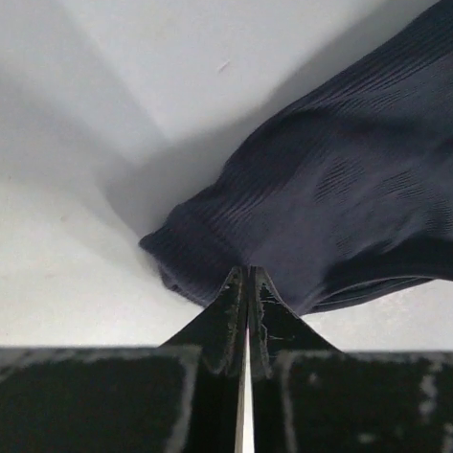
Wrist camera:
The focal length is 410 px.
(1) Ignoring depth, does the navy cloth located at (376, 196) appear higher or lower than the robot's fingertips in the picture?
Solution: higher
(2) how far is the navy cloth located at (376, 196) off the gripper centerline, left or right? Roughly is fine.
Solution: right 6 centimetres
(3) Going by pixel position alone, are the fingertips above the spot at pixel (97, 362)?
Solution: yes
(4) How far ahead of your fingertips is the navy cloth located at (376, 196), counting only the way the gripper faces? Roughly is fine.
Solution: ~5 centimetres
